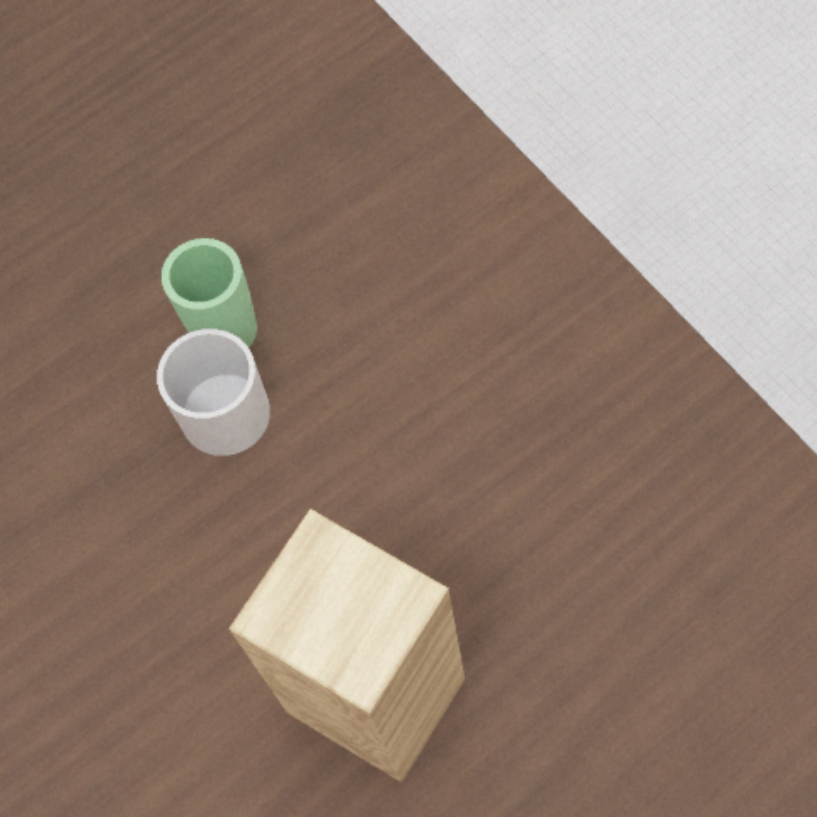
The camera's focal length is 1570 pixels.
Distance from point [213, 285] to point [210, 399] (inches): 2
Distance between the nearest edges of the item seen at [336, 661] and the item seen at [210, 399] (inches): 3
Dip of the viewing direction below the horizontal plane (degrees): 67
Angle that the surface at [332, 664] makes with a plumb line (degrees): 90
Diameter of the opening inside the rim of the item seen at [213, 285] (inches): 1
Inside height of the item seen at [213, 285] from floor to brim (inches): 2
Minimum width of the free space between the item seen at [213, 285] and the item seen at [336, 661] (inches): 5
